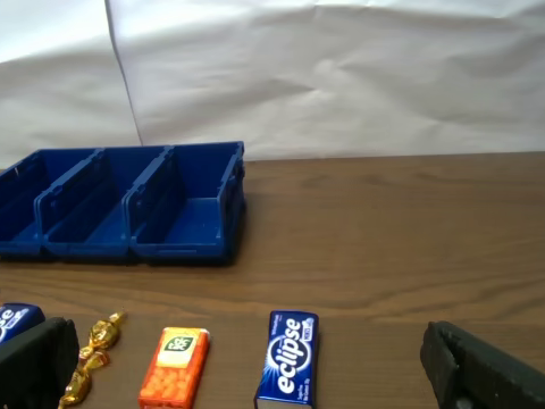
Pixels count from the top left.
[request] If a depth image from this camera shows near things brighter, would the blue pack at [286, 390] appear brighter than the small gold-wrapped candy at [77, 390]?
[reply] no
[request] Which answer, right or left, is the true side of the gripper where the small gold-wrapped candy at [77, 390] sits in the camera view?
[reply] left
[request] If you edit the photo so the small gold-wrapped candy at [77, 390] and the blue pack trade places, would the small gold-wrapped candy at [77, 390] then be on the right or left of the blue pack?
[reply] right
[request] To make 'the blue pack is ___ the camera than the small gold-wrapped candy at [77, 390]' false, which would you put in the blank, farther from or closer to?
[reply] closer to
